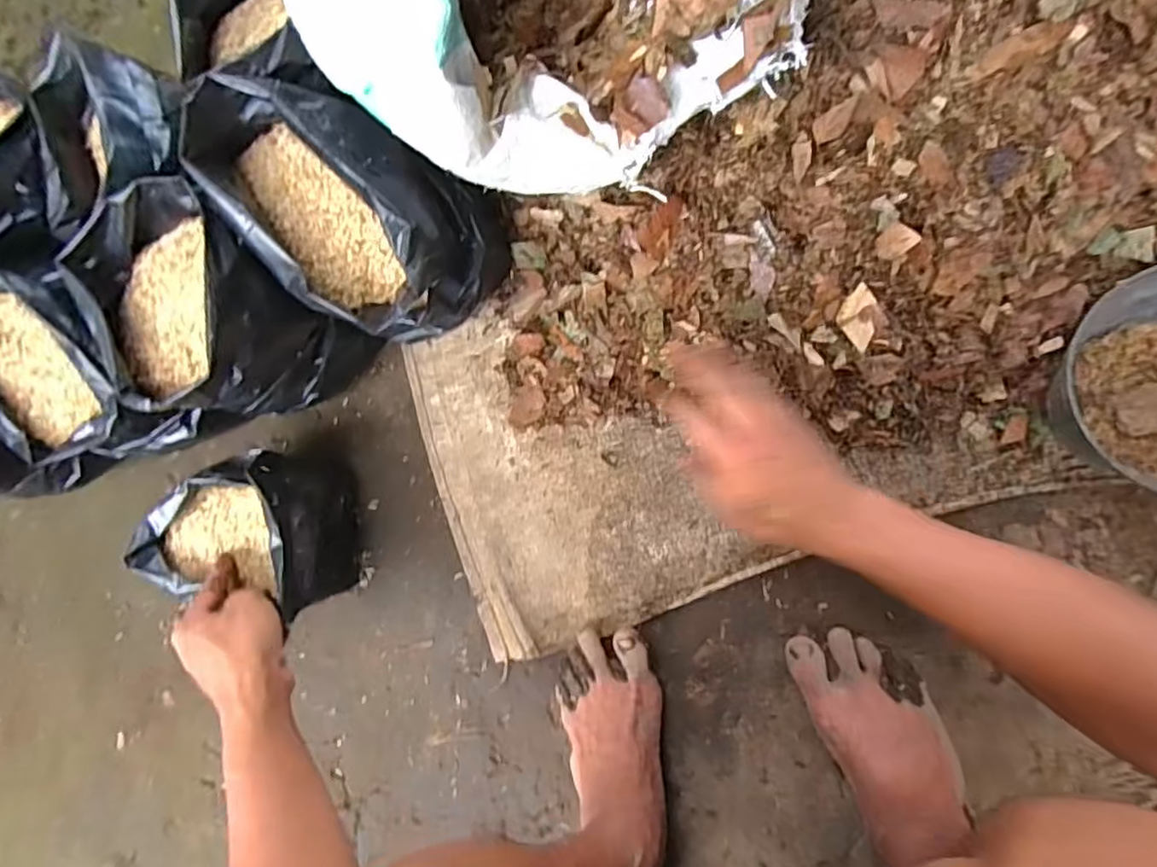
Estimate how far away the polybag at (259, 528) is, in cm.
58.5
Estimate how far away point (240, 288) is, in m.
0.50
